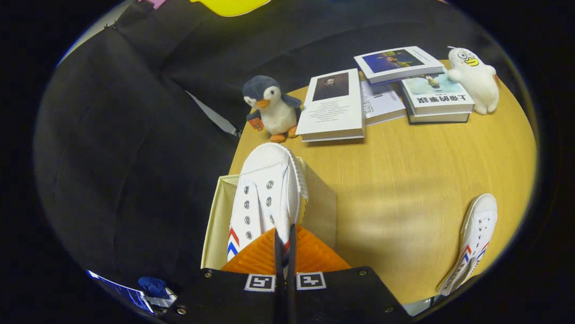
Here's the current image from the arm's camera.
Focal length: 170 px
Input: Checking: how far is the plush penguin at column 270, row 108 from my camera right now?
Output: approx. 45.5 centimetres
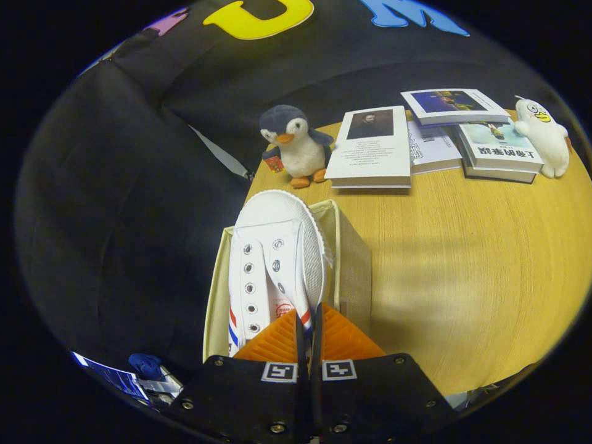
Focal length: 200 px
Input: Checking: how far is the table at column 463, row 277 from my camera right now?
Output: approx. 22.9 centimetres
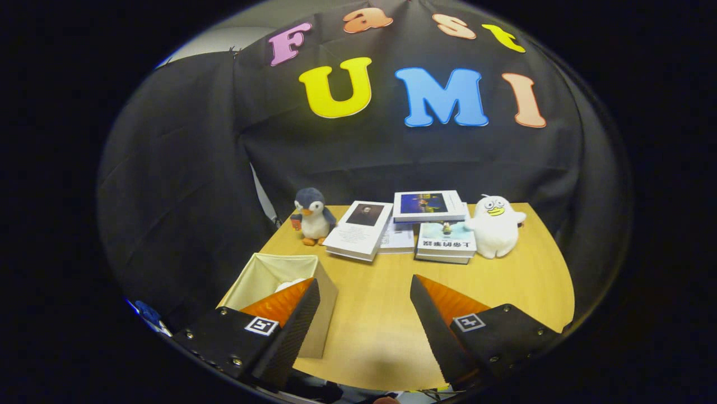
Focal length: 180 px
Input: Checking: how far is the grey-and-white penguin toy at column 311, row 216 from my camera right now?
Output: approx. 61.7 centimetres
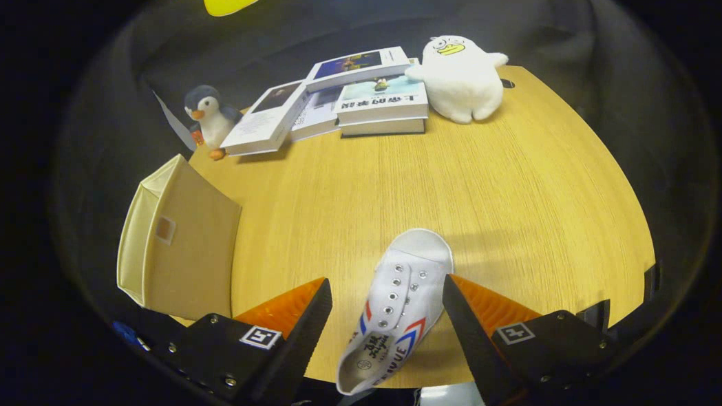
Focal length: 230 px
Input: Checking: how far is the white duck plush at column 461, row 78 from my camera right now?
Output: approx. 28.7 centimetres
